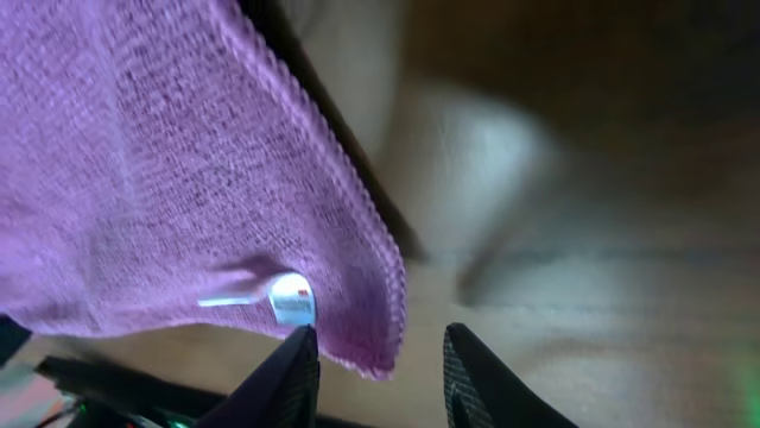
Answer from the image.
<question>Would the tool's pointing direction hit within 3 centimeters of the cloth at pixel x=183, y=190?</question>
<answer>Nope.</answer>
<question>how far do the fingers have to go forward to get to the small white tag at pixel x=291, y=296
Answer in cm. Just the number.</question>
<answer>2.3</answer>
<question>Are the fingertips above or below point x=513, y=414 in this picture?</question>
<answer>Above.</answer>
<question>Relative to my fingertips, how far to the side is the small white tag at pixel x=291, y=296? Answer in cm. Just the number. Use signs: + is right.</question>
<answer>-2.6</answer>
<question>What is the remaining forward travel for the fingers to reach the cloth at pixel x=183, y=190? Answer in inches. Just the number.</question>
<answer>0.8</answer>
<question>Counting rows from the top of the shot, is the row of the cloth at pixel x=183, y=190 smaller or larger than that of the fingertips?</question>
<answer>Smaller.</answer>
